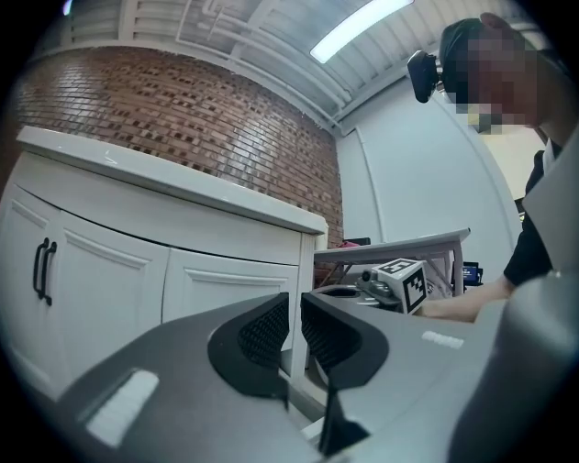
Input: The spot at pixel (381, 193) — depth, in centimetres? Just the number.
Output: 113.3
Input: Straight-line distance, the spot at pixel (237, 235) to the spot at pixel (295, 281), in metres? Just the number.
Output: 0.174
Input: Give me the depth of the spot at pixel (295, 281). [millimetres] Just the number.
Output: 327
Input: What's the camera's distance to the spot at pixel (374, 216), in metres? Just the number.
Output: 1.146
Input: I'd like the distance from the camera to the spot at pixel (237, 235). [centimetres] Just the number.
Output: 27.2
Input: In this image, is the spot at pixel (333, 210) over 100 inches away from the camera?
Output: no
